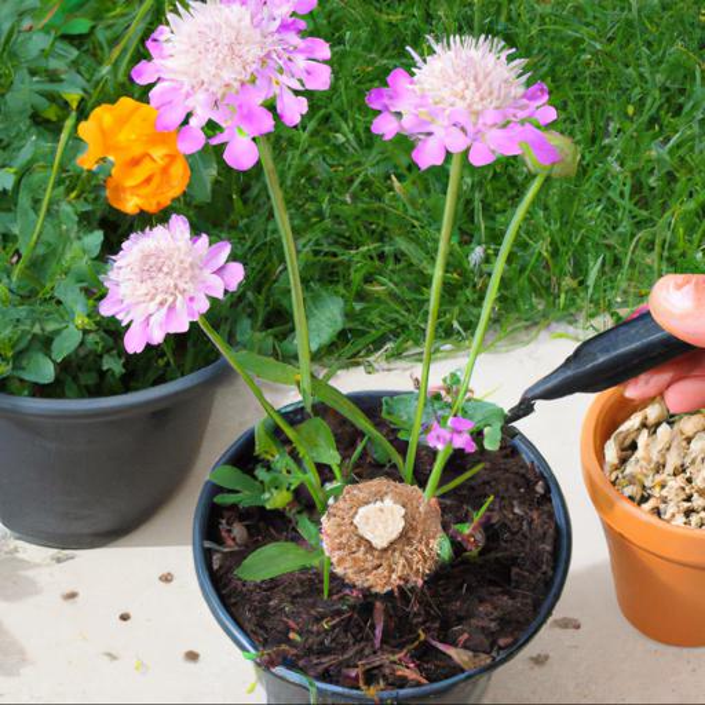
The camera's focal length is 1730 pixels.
Q1. What gripper opening do I need for the orange flower seen at (134, 156)? Round it. Answer in a sentence.
A1. To grasp the orange flower seen at (134, 156), the gripper must open about 2 inches.

Q2. Calculate the distance from the orange flower seen at (134, 156) to the green leaf seen at (321, 394). Round it. Answer in a sentence.
A2. As the crow flies, the orange flower seen at (134, 156) to the green leaf seen at (321, 394) is 7 inches.

Q3. What's the biggest dimension of the pink scabiosa flower seen at (466, 105)? Round it. Answer in a sentence.
A3. Lengthwise, the pink scabiosa flower seen at (466, 105) comes in at around 3 inches.

